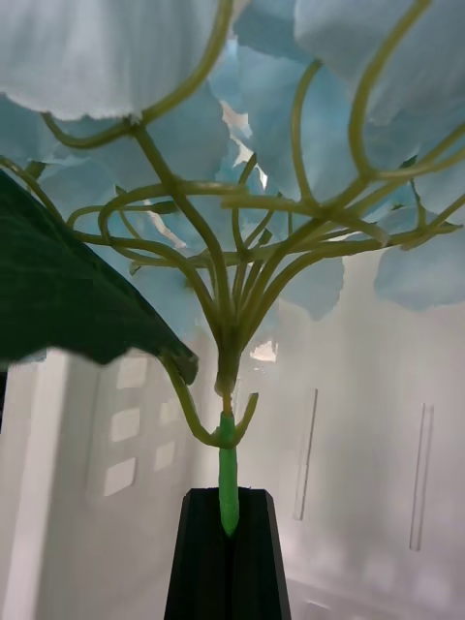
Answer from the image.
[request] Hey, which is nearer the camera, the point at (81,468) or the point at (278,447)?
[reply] the point at (81,468)
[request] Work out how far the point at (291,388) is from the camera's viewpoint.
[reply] 224 millimetres
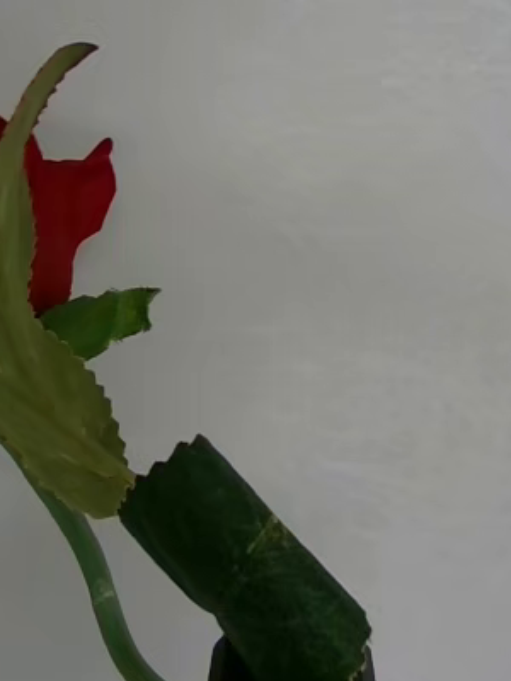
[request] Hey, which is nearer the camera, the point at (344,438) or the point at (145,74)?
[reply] the point at (145,74)
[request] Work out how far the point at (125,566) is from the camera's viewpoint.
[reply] 224 millimetres
